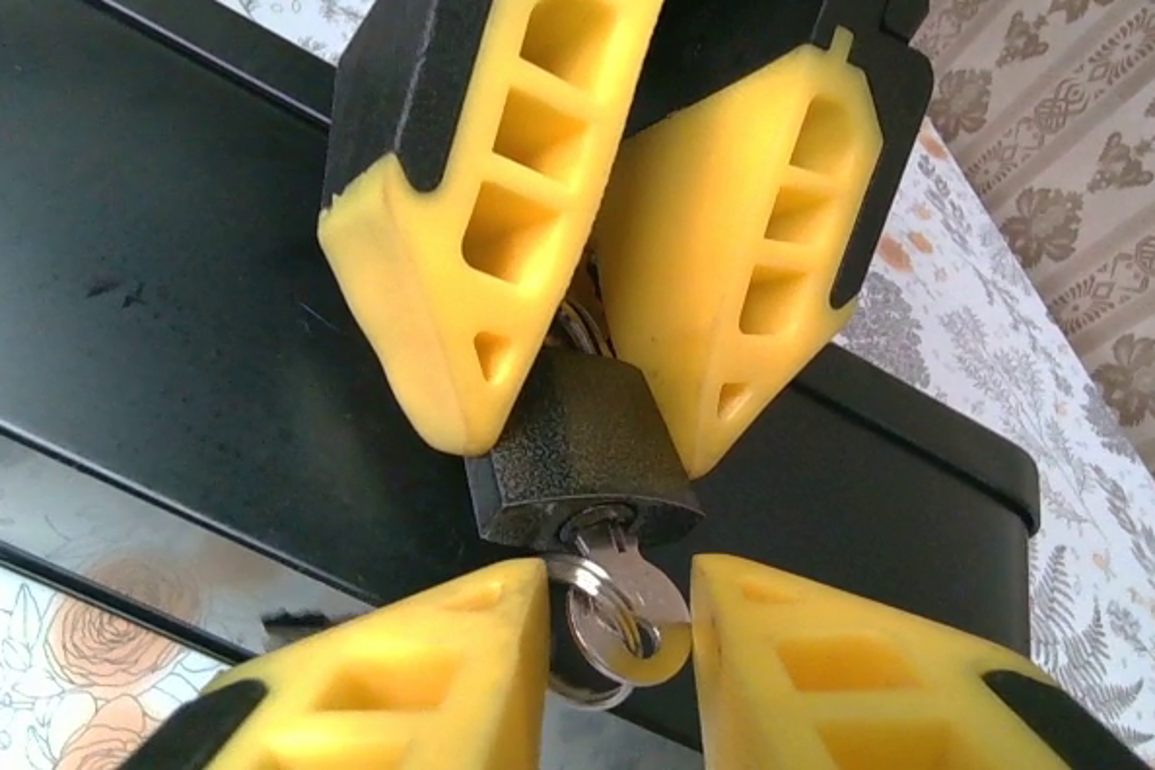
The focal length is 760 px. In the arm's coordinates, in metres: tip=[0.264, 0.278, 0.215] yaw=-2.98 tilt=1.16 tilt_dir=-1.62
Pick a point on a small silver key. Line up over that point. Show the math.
Small silver key: at (625, 605)
Going straight down, the gripper lands at: (620, 592)
Offset right in the image ~ 0.000 m
Offset up in the image ~ -0.002 m
Image right, in the arm's axes = (cos(yaw), sin(yaw)) = (cos(-2.98), sin(-2.98)) = (-0.987, -0.161)
Image up, in the arm's axes = (-sin(yaw), cos(yaw)) = (0.161, -0.987)
Move = offset right * image right + offset up * image up = 0.000 * (-0.987, -0.161) + (-0.002) * (0.161, -0.987) = (0.000, 0.002) m
Goal = tip + move = (0.264, 0.278) + (0.000, 0.002) = (0.264, 0.280) m
Length of the move = sqrt(0.000**2 + 0.002**2) = 0.002 m
Lined up before the move (within 0.02 m)? 0.002 < 0.02, so yes
